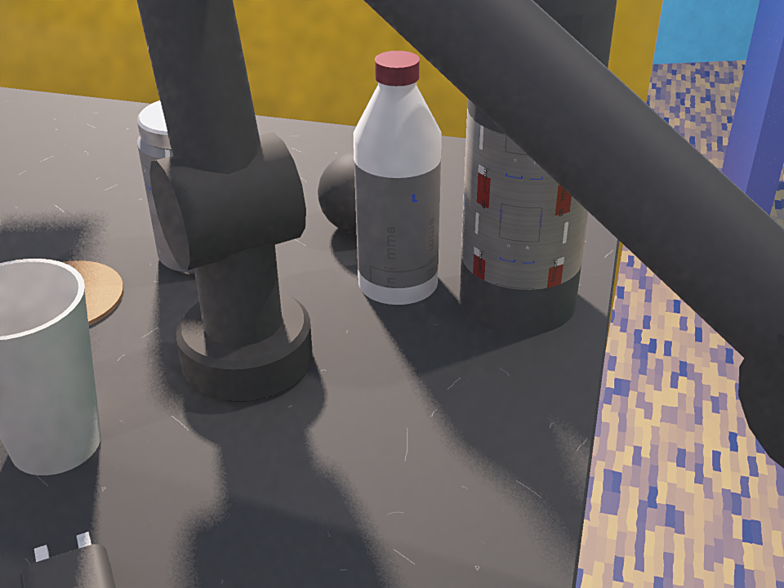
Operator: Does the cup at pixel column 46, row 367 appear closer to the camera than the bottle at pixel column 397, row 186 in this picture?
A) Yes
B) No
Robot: A
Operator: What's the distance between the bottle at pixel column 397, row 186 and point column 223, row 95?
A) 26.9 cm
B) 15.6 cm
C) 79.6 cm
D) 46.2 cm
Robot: B
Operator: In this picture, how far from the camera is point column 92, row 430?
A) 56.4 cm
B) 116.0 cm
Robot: A
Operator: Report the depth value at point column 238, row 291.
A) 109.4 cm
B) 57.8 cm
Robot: B
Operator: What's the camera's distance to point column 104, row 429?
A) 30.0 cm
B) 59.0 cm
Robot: B
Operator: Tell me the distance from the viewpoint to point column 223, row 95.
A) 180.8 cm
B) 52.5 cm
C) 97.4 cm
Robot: B
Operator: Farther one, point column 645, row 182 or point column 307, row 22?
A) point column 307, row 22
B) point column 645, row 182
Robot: A
